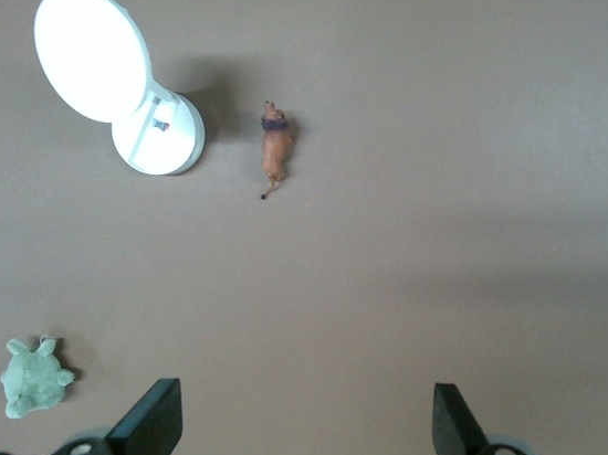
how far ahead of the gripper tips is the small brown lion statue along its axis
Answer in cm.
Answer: 40.2cm
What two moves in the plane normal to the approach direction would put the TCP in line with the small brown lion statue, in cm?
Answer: 6.5cm to the left, 16.5cm up
